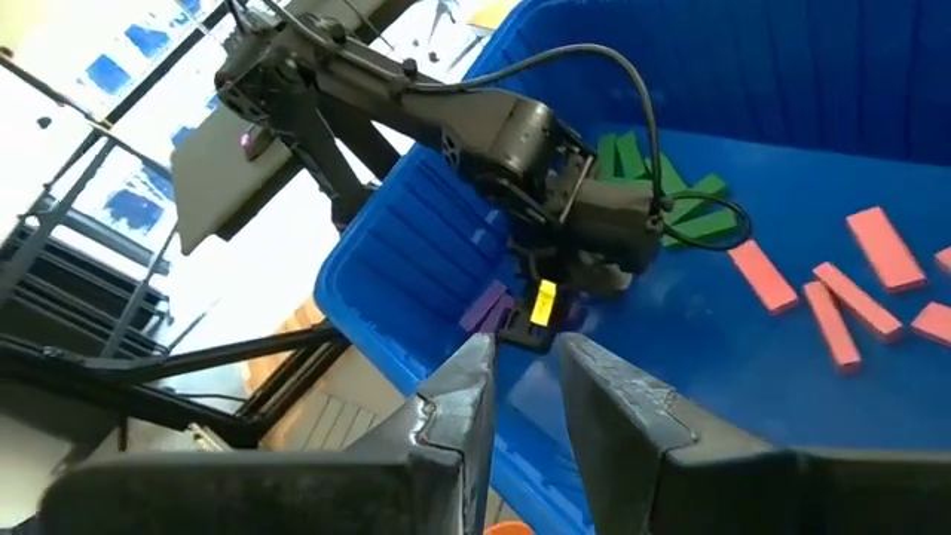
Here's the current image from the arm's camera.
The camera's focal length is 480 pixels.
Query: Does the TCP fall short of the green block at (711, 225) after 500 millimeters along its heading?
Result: No.
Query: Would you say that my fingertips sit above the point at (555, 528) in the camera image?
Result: Yes.
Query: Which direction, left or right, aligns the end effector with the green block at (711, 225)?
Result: right
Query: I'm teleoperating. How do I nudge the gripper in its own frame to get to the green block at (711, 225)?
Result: 223 millimeters right, 75 millimeters down, 384 millimeters forward.
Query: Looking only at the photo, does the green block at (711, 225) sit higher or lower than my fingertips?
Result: Higher.
